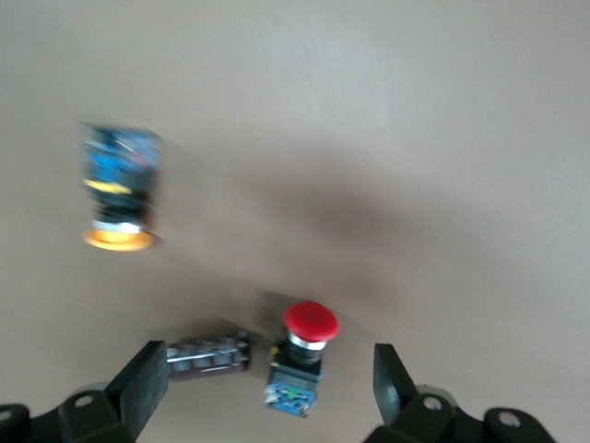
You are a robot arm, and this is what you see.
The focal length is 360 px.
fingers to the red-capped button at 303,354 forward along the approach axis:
8 cm
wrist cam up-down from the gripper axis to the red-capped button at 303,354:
4 cm down
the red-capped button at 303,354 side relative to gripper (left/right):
Right
